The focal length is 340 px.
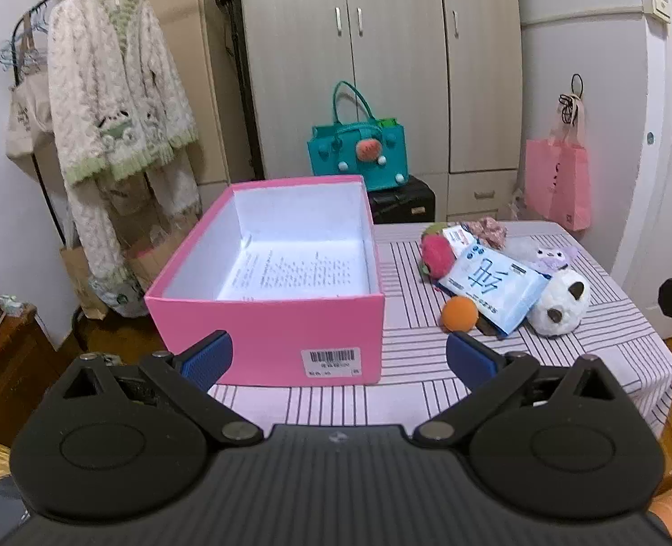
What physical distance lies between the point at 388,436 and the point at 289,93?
1.116 metres

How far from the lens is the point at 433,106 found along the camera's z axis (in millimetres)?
1046

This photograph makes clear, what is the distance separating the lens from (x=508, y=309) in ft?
1.055

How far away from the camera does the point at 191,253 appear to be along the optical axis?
34.1 centimetres

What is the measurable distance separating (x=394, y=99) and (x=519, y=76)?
54.0 centimetres

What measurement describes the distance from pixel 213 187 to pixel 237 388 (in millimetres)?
1106

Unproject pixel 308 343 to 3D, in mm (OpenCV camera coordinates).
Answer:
(-22, 57, 268)

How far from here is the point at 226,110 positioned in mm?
1121

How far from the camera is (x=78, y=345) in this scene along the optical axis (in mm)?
1150

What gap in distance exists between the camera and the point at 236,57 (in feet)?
3.559

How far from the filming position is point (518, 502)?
0.038 metres

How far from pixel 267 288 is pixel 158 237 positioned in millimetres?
856

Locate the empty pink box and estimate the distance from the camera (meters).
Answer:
[270,319], 0.254 meters

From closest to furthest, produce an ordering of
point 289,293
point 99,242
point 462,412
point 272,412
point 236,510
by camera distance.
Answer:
1. point 236,510
2. point 462,412
3. point 272,412
4. point 289,293
5. point 99,242

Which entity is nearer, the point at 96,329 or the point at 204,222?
the point at 204,222

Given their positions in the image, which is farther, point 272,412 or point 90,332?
point 90,332

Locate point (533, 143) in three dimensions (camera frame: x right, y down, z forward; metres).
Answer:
(0.686, -0.437, 0.951)

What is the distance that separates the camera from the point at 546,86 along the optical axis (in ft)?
2.939
